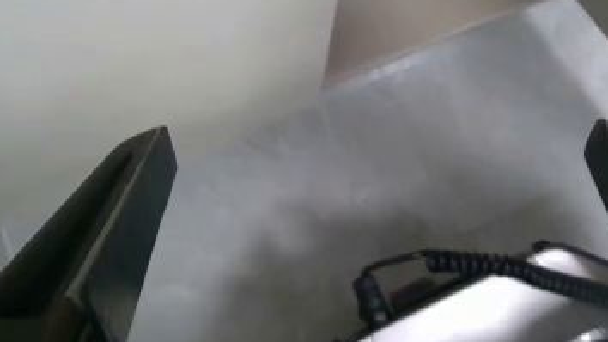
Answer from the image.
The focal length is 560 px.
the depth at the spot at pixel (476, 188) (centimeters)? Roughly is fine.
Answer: ~79 cm
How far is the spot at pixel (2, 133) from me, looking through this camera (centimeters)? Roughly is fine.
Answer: ~41 cm
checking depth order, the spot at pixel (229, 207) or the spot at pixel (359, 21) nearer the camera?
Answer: The spot at pixel (359, 21)
